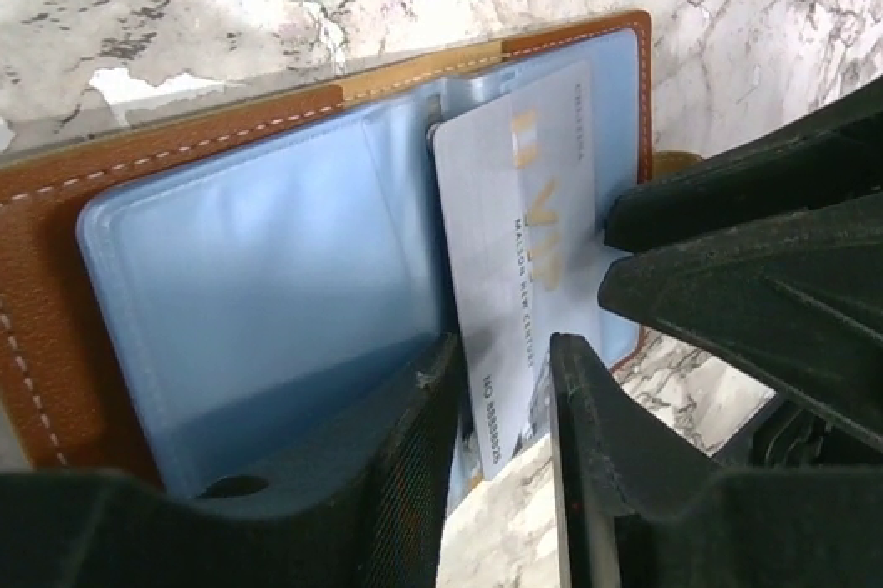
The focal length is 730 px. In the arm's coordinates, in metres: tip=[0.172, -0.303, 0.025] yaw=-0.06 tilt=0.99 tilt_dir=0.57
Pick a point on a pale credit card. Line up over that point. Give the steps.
Pale credit card: pixel (514, 156)
Going straight down, the gripper lands at: (484, 340)
Error right in the image ≈ 0.012 m
Error up in the image ≈ 0.037 m
Image right, in the arm's axes = (cos(yaw), sin(yaw)) = (cos(-0.06), sin(-0.06)) = (0.998, -0.060)
Image up, in the arm's axes = (-sin(yaw), cos(yaw)) = (0.060, 0.998)
Move = error right × image right + error up × image up = 0.012 × (0.998, -0.060) + 0.037 × (0.060, 0.998) = (0.014, 0.036) m
Goal = tip + move = (0.172, -0.303) + (0.014, 0.036) = (0.186, -0.267) m
Distance to move = √(0.014² + 0.036²) = 0.039 m
Already lined up (within 0.02 m)? 0.039 ≥ 0.02, so no
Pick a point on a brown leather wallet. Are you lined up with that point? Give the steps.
Brown leather wallet: pixel (2, 216)
Going straight down, the gripper lands at: (484, 340)
Error right in the image ≈ -0.077 m
Error up in the image ≈ 0.044 m
Image right, in the arm's axes = (cos(yaw), sin(yaw)) = (cos(-0.06), sin(-0.06)) = (0.998, -0.060)
Image up, in the arm's axes = (-sin(yaw), cos(yaw)) = (0.060, 0.998)
Move = error right × image right + error up × image up = -0.077 × (0.998, -0.060) + 0.044 × (0.060, 0.998) = (-0.074, 0.049) m
Goal = tip + move = (0.172, -0.303) + (-0.074, 0.049) = (0.098, -0.254) m
Distance to move = √((-0.074)² + 0.049²) = 0.089 m
Lined up (within 0.02 m)? 0.089 ≥ 0.02, so no
